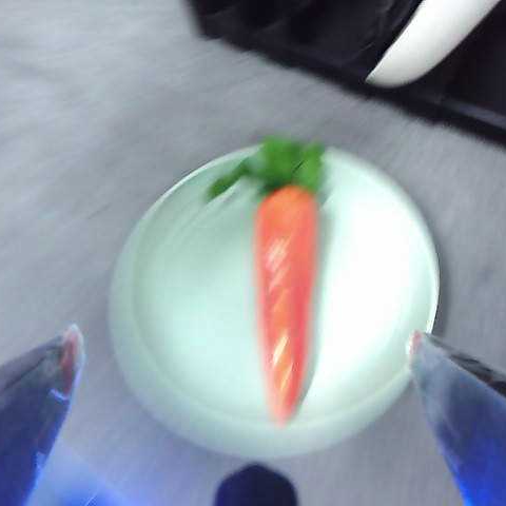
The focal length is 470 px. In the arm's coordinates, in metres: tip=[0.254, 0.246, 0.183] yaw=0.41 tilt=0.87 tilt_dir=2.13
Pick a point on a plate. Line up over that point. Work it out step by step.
Plate: pixel (182, 313)
Where the gripper would land: (293, 427)
Error right in the picture ≈ -0.072 m
Error up in the picture ≈ 0.074 m
Picture right, in the arm's axes = (cos(yaw), sin(yaw)) = (cos(0.41), sin(0.41)) = (0.917, 0.399)
Picture up, in the arm's axes = (-sin(yaw), cos(yaw)) = (-0.399, 0.917)
Move = error right × picture right + error up × picture up = -0.072 × (0.917, 0.399) + 0.074 × (-0.399, 0.917) = (-0.096, 0.039) m
New position = tip + move = (0.254, 0.246) + (-0.096, 0.039) = (0.158, 0.285) m
Length of the move = √((-0.096)² + 0.039²) = 0.104 m
Lined up to begin with (within 0.02 m)? 0.104 ≥ 0.02, so no
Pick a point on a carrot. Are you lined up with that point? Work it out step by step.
Carrot: pixel (286, 166)
Where the gripper would land: (293, 427)
Error right in the picture ≈ 0.004 m
Error up in the picture ≈ 0.159 m
Picture right, in the arm's axes = (cos(yaw), sin(yaw)) = (cos(0.41), sin(0.41)) = (0.917, 0.399)
Picture up, in the arm's axes = (-sin(yaw), cos(yaw)) = (-0.399, 0.917)
Move = error right × picture right + error up × picture up = 0.004 × (0.917, 0.399) + 0.159 × (-0.399, 0.917) = (-0.060, 0.147) m
New position = tip + move = (0.254, 0.246) + (-0.060, 0.147) = (0.194, 0.393) m
Length of the move = √((-0.060)² + 0.147²) = 0.159 m
Lined up (within 0.02 m)? 0.159 ≥ 0.02, so no
